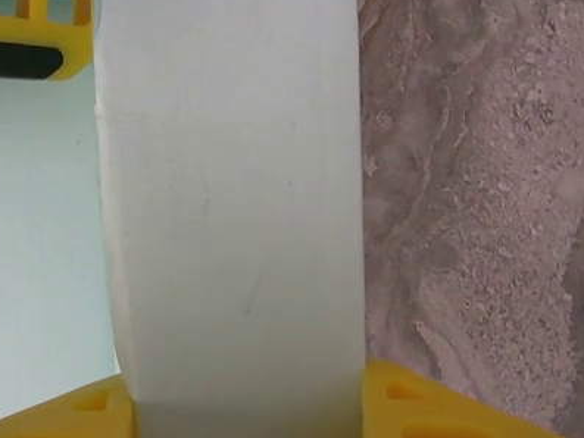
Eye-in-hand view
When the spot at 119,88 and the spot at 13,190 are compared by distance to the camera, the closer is the spot at 119,88.
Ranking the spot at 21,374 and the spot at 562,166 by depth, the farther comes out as the spot at 562,166.
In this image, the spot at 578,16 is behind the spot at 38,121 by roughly 1.5 inches.
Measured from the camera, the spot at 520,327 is 8.4 inches away.
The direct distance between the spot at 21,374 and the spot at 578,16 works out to 8.8 inches.
